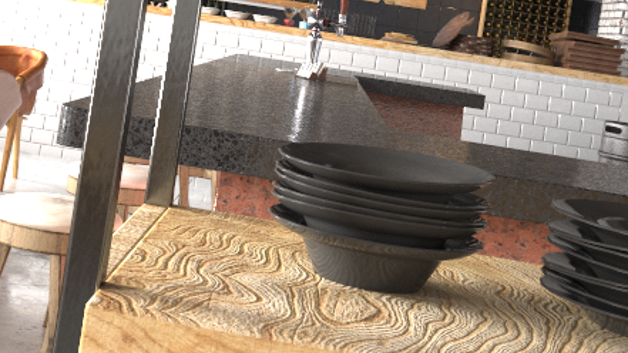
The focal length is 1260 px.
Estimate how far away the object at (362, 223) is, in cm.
151.1
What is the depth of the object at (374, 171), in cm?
151.1
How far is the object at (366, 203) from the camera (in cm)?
151.1
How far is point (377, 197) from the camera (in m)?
1.475
